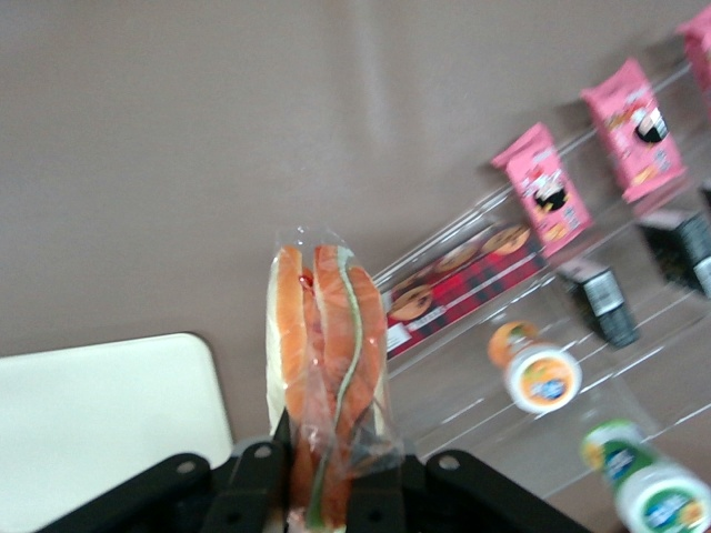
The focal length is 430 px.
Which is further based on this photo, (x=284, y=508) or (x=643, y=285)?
(x=643, y=285)

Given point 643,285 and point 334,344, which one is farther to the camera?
point 643,285

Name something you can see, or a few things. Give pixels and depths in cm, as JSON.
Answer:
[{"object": "sandwich", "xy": [327, 360], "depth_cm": 12.4}, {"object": "cream-beige tray", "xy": [99, 428], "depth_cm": 56.9}]

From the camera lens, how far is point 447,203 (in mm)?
499

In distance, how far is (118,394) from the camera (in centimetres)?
55.9

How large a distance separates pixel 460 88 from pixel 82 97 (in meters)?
0.436

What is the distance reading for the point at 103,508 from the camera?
9.0 cm

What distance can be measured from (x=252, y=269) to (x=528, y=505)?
0.469 m

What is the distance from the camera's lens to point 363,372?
4.83 inches

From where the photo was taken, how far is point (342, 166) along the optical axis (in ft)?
1.630

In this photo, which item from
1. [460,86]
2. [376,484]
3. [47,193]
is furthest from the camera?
[47,193]

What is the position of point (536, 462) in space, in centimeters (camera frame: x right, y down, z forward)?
(22.9, 25.5, 55.3)

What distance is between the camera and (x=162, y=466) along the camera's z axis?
0.103m

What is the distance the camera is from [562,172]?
42.2cm

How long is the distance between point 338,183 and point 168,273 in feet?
0.783

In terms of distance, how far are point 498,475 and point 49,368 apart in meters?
0.639

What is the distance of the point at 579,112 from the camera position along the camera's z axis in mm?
475

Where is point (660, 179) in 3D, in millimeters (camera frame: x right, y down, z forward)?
(298, -87, 421)
